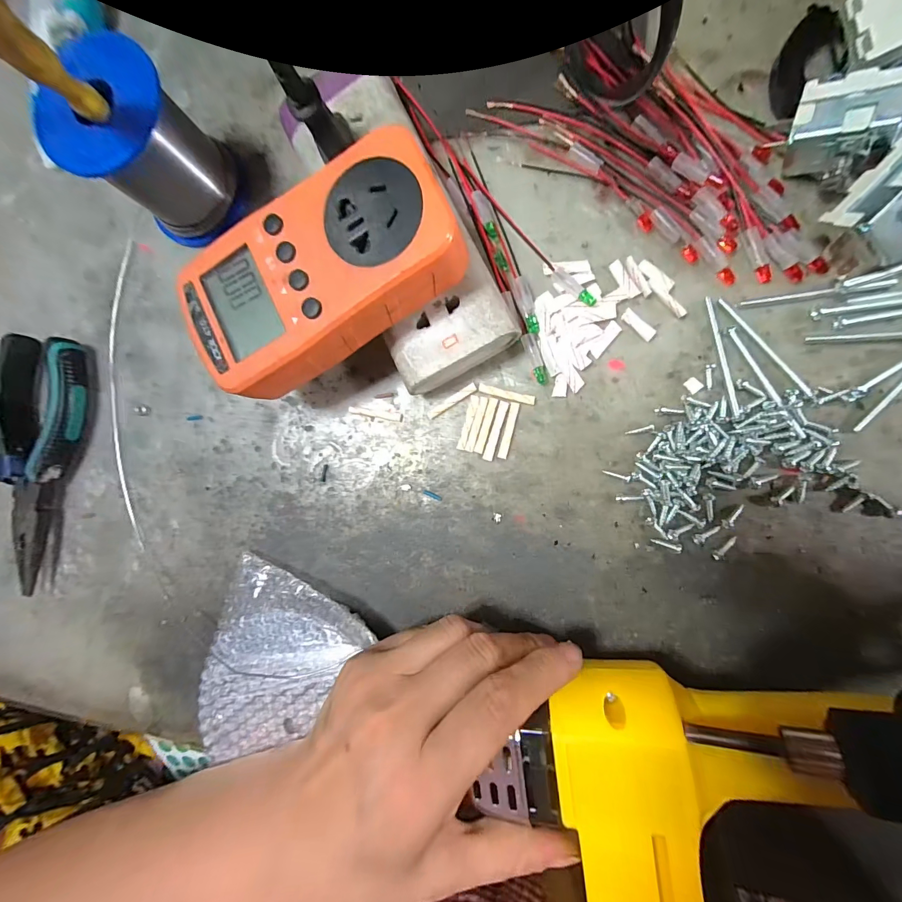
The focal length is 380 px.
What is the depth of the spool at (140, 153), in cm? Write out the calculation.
Edge pixels: (58, 51), (218, 236)
True size ~ 13.2 cm
Size in the image = sqrt((218 - 58)**2 + (236 - 51)**2) = 245 px
Depth = focal length * true size / size in the image = 380 * 13.2 / 245 = 20.5 cm
